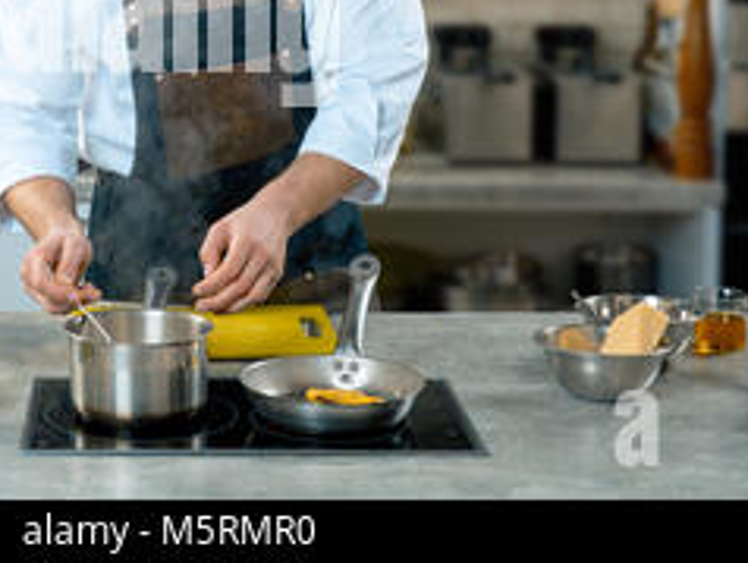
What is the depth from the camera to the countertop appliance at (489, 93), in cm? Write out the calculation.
Edge pixels: (482, 23), (482, 164)
Physical size across the line of sight ≈ 40.6 cm
Size in pixels = 164 − 23 = 141 px
Focal length ≈ 1580 px
Distance = focal length × physical size / size in pixels = 1580 × 40.6 / 141 = 455.0 cm
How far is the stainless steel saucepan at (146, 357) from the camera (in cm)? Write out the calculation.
Edge pixels: (69, 365), (208, 365)
Physical size across the line of sight ≈ 18.3 cm
Size in pixels = 208 − 69 = 139 px
Distance = focal length × physical size / size in pixels = 1580 × 18.3 / 139 = 208.0 cm
